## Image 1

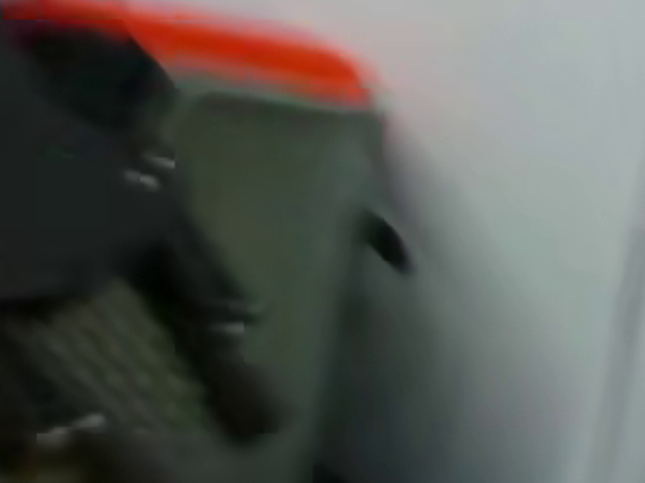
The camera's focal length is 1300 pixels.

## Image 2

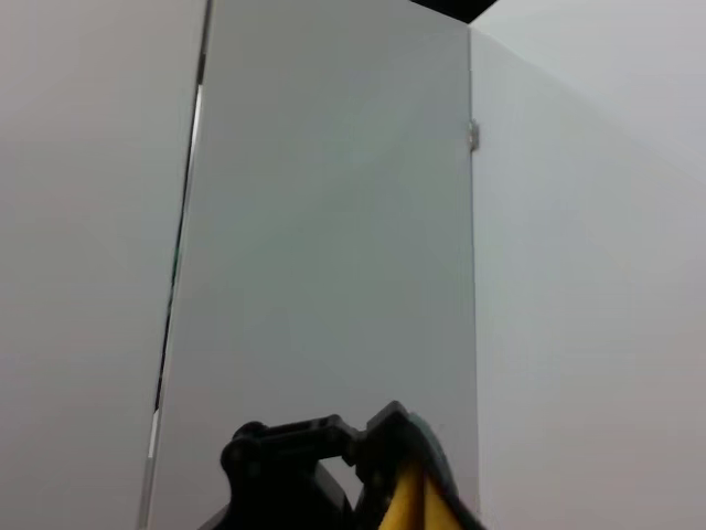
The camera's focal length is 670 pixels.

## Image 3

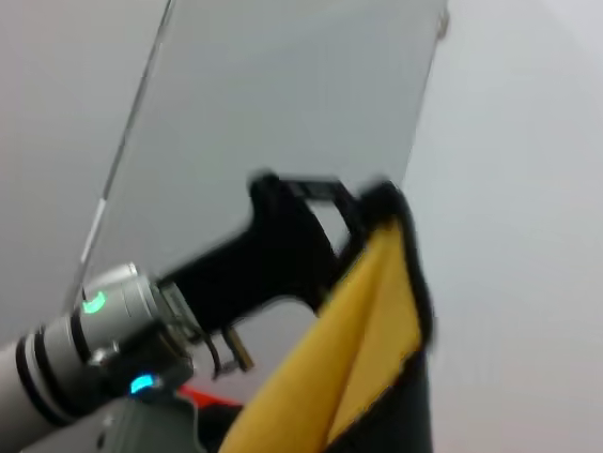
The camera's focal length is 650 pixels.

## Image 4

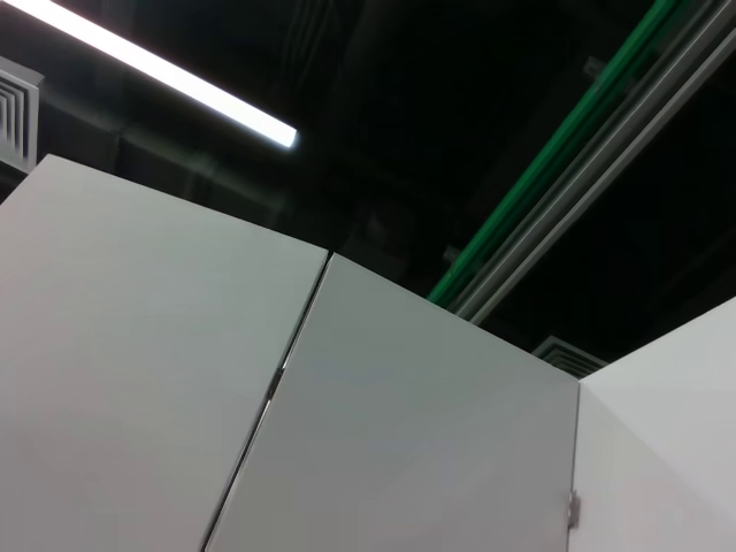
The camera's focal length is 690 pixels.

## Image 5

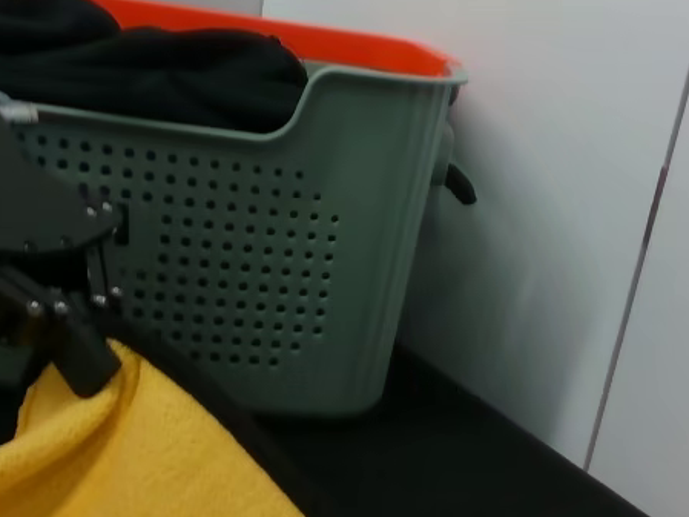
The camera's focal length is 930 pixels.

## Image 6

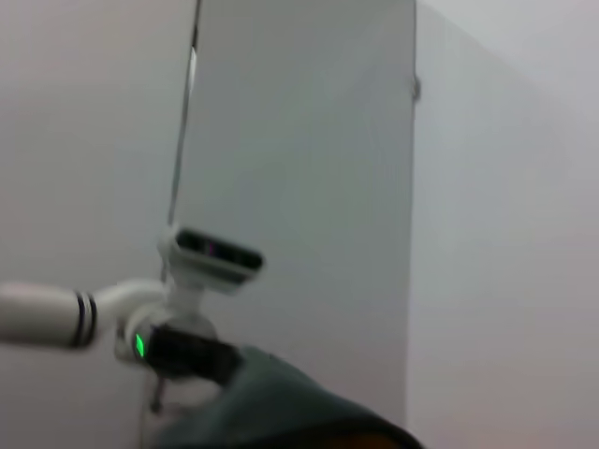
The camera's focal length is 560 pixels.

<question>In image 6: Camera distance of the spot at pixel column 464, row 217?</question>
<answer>32.9in</answer>
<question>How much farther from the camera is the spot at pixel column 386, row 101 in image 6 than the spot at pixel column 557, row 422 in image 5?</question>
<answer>15.5in</answer>
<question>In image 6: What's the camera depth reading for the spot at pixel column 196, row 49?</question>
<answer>33.7in</answer>
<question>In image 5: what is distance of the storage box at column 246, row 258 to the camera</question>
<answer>18.2in</answer>
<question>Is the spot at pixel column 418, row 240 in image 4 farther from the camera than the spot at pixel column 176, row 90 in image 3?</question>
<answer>yep</answer>
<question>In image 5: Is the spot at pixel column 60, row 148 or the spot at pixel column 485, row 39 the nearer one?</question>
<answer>the spot at pixel column 60, row 148</answer>
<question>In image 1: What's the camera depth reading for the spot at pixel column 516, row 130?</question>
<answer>23.5in</answer>
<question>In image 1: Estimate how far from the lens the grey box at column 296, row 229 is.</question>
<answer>19.1in</answer>
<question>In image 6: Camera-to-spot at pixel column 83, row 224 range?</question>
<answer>29.2in</answer>
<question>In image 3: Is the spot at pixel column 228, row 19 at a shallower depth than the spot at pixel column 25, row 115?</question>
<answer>nope</answer>
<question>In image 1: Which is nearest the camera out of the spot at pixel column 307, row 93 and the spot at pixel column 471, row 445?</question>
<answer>the spot at pixel column 307, row 93</answer>
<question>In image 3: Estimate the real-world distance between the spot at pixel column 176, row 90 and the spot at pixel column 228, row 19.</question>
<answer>4.7in</answer>
